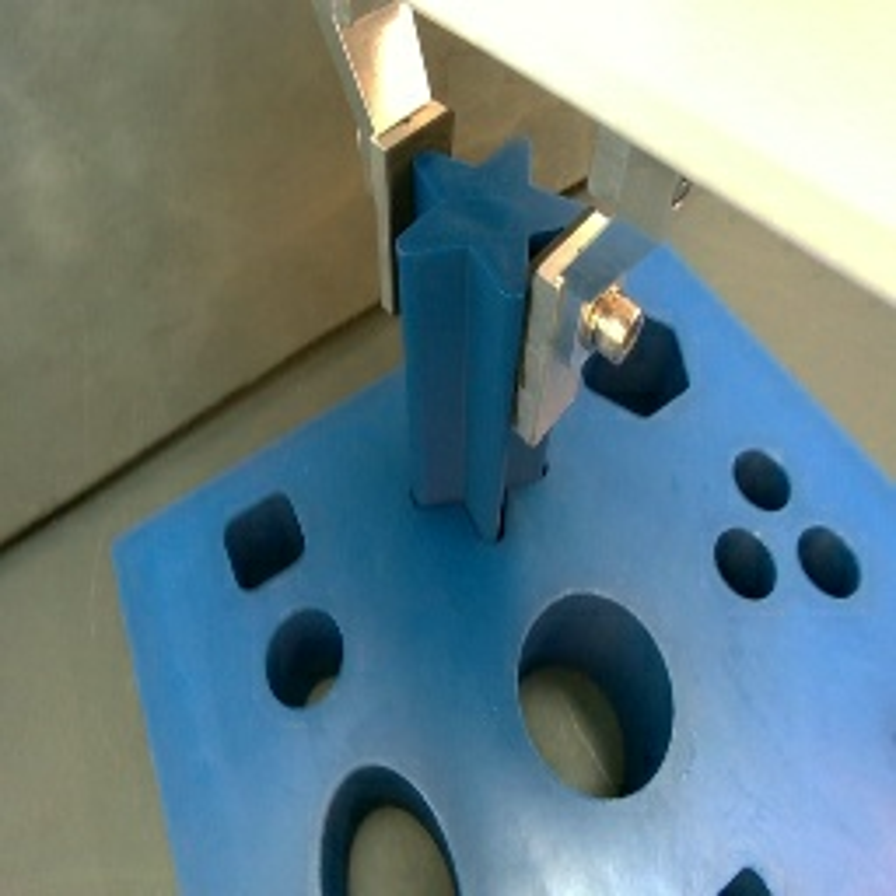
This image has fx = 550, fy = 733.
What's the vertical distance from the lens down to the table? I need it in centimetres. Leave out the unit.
20.8

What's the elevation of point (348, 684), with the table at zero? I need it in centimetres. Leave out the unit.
5.0

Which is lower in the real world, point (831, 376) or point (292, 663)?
point (831, 376)

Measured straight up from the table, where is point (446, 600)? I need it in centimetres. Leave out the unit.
5.1

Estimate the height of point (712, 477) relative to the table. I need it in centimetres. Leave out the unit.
5.1

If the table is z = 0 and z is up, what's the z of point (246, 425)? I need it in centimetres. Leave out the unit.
0.0

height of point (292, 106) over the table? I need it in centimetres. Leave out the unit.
8.0

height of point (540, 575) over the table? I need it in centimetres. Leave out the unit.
5.1

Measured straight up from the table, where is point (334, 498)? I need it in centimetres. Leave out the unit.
5.1

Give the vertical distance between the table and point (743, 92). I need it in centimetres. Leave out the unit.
17.2

